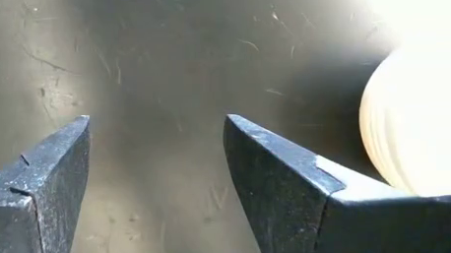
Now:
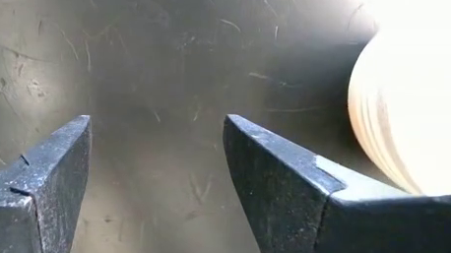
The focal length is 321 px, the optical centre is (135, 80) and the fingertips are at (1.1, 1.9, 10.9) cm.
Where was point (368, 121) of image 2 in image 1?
[376, 136]
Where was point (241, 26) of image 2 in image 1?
[259, 45]
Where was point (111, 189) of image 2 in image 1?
[132, 191]
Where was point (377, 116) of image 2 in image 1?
[385, 132]
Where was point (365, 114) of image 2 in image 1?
[374, 129]
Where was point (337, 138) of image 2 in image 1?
[349, 152]
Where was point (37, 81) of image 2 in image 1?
[72, 91]
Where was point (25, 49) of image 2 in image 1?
[62, 63]
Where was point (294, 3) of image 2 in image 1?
[310, 25]
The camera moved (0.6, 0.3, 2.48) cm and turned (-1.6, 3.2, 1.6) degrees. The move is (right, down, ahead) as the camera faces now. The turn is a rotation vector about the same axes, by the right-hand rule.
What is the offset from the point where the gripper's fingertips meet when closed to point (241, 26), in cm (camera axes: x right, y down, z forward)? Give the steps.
In image 1: (259, 45)
Lens distortion: small
Without the rotation = (259, 45) rotated by (1.6, -3.2, -1.6) degrees = (238, 34)
Shift in y = 34 - 26 = 8 px, too small to triangulate
Estimated depth ≈ 24.8 cm
Right of the camera = (x - centre x) · depth / focal length = (241 - 135) · 24.8 / 321 = 8.2 cm
Down from the camera = (y - centre y) · depth / focal length = (26 - 80) · 24.8 / 321 = -4.2 cm
Offset = (right, down, depth) - fingertips = (8.2, -4.2, 24.8) - (1.1, 1.9, 10.9) = (7.1, -6.1, 13.9) cm
Between the fingers? no
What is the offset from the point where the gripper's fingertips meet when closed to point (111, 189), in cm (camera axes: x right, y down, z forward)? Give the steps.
In image 1: (132, 191)
Lens distortion: small
Without the rotation = (132, 191) rotated by (1.6, -3.2, -1.6) degrees = (117, 182)
Shift in y = 182 - 189 = -7 px, too small to triangulate
Estimated depth ≈ 22.9 cm
Right of the camera = (x - centre x) · depth / focal length = (111 - 135) · 22.9 / 321 = -1.7 cm
Down from the camera = (y - centre y) · depth / focal length = (189 - 80) · 22.9 / 321 = 7.8 cm
Offset = (right, down, depth) - fingertips = (-1.7, 7.8, 22.9) - (1.1, 1.9, 10.9) = (-2.8, 5.9, 12.0) cm
Between the fingers? no
